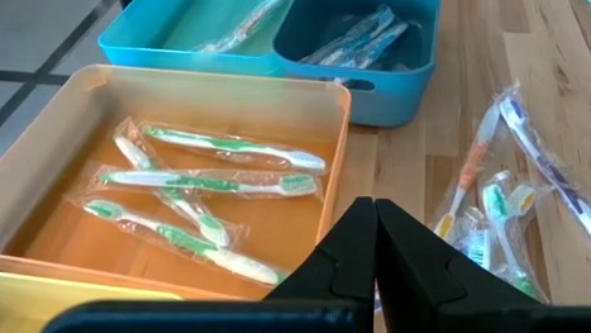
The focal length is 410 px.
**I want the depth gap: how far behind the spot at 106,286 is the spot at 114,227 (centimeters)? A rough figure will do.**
10

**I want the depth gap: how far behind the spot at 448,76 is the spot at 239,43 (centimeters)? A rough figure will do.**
7

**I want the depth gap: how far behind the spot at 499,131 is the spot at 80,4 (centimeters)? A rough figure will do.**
204

